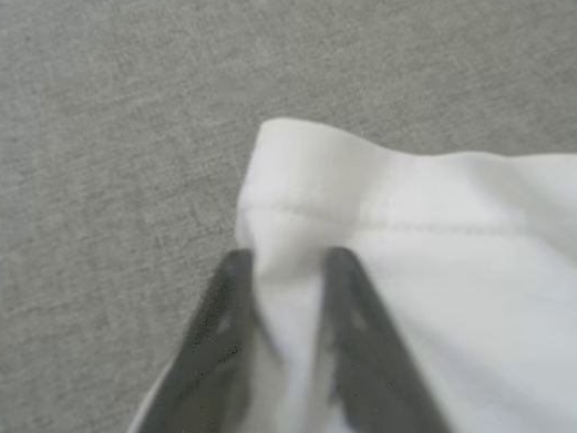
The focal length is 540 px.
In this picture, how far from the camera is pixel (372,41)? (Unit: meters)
0.127 m
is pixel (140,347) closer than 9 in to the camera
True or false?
True
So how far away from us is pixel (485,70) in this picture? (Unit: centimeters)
12.2 cm
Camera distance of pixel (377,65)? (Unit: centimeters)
12.4 cm
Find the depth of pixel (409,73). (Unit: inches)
4.8 in
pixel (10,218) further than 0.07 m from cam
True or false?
True
